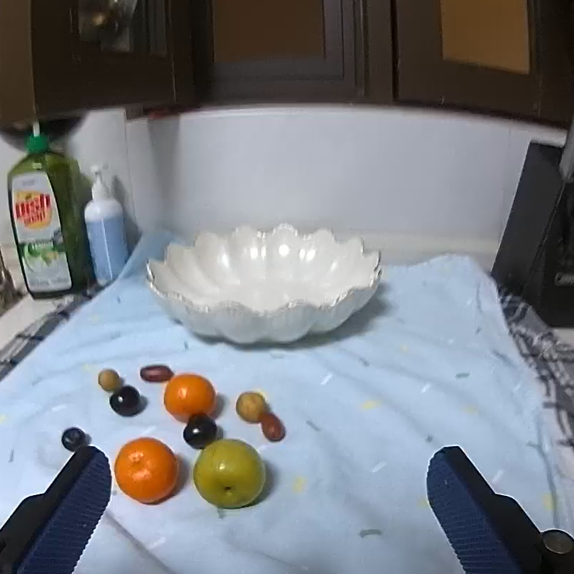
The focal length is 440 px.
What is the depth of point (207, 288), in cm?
59.1
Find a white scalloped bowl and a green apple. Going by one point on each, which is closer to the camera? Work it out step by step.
White scalloped bowl: at (263, 283), depth ≈ 61.1 cm
Green apple: at (229, 473), depth ≈ 26.6 cm
Comparison: 26.6 < 61.1
Closer to the camera: green apple
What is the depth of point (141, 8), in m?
0.478
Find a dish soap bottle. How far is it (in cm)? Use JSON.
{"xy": [41, 223], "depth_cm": 55.9}
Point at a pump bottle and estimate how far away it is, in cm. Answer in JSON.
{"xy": [105, 234], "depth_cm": 60.6}
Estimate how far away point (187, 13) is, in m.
0.526
